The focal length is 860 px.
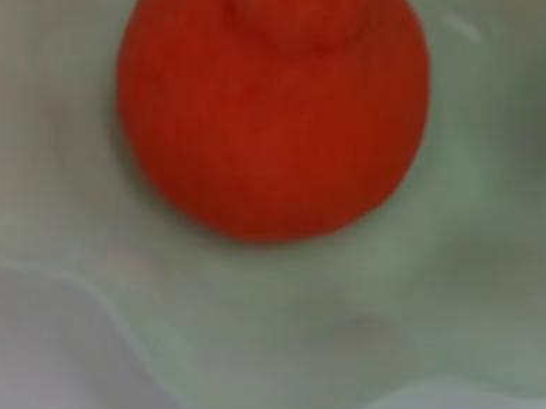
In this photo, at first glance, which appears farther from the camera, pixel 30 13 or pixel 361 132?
pixel 30 13

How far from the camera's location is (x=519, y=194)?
24.4 centimetres

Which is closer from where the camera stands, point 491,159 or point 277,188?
point 277,188

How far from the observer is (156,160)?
8.10 inches

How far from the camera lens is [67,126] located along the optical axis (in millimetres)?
228

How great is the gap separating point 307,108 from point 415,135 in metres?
0.039

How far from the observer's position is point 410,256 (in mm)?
238

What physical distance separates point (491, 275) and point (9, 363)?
12.2cm

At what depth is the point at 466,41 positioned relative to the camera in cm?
26.9

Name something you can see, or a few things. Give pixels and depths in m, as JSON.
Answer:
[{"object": "orange", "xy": [269, 74], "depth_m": 0.189}]

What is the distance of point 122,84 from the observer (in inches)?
8.29

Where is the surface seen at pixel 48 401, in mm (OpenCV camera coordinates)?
(-53, 47, 209)

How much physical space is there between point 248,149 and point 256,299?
44mm

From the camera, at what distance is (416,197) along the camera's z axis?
24.7cm

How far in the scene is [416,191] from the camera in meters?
0.248

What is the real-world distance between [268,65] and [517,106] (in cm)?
10.2

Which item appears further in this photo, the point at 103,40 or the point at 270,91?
the point at 103,40

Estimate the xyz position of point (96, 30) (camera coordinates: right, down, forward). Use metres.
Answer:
(-0.049, -0.048, 0.245)
